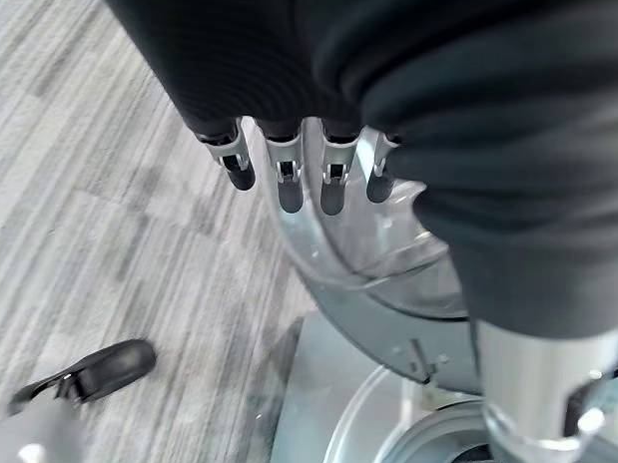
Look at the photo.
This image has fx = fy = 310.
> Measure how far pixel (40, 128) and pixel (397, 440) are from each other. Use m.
0.691 m
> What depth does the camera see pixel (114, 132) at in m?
0.570 m
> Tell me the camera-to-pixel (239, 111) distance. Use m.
0.074 m
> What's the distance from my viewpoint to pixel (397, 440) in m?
0.345 m
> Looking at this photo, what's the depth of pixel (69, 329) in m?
0.468 m
